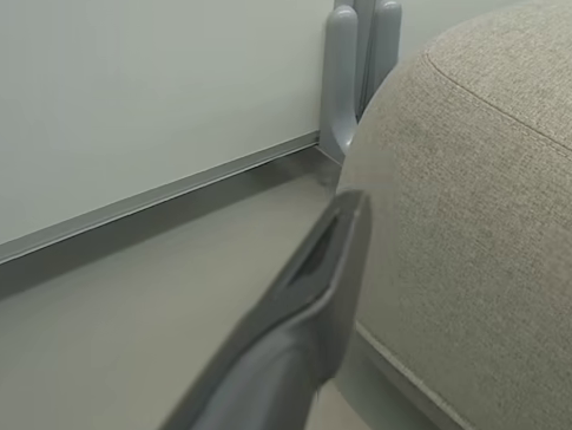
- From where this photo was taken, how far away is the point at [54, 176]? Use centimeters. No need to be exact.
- Roughly 56 cm from the viewpoint.
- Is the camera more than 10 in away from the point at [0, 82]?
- yes
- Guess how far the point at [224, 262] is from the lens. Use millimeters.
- I'd say 661 mm.
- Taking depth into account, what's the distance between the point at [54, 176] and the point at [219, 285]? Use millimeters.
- It's about 181 mm.
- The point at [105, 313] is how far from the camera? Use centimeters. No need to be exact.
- It's roughly 61 cm from the lens.
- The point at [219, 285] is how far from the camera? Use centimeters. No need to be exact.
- Maybe 64 cm.
